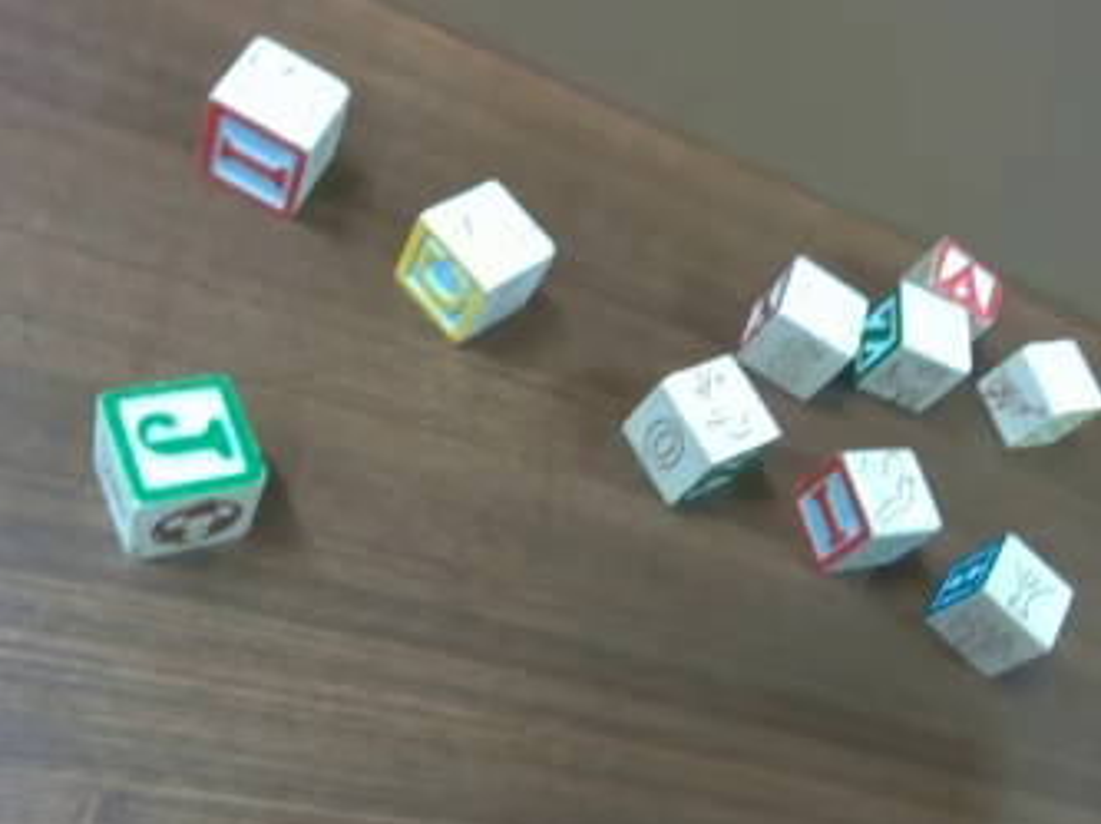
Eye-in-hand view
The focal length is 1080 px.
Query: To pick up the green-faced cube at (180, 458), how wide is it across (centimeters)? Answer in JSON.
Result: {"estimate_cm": 3.5}
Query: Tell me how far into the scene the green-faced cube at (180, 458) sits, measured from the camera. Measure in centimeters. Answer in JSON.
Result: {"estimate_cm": 23.9}
